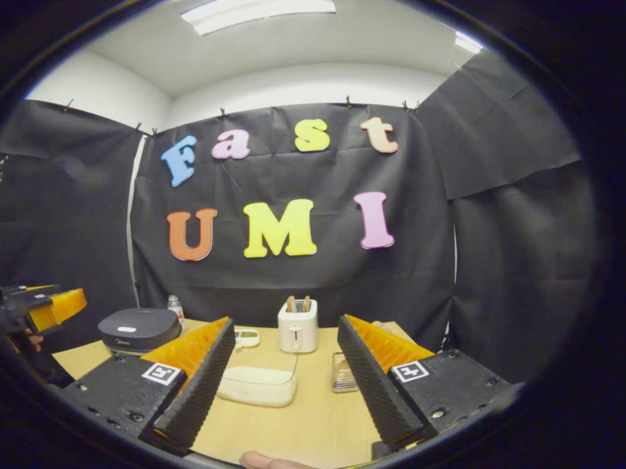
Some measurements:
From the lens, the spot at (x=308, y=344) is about 61.1 centimeters away.
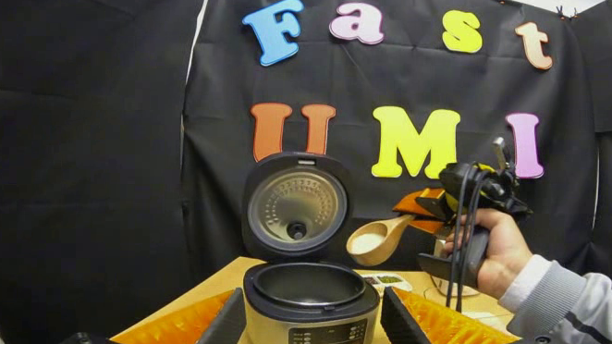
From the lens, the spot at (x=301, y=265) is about 54.6 centimeters away.
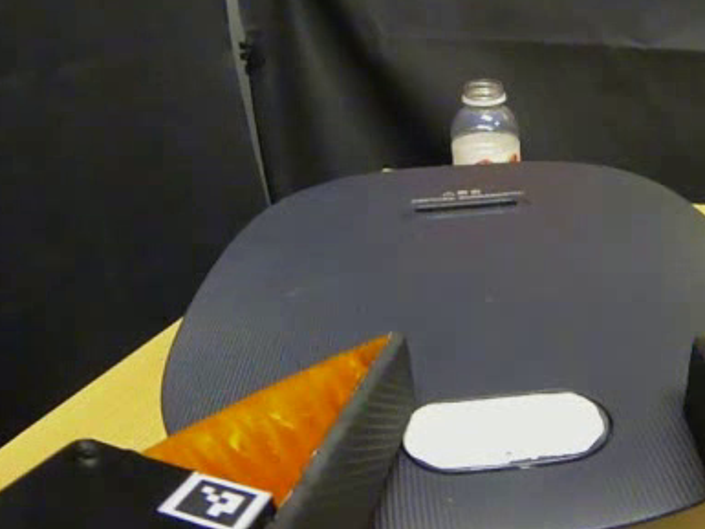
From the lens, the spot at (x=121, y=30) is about 69.1 centimeters away.
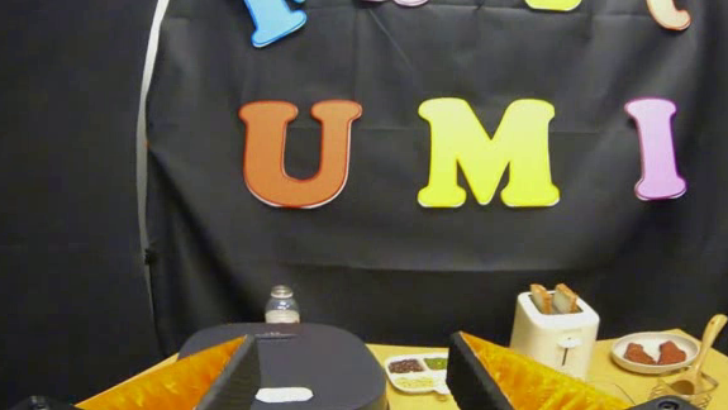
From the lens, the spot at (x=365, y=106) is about 92.2 centimeters away.
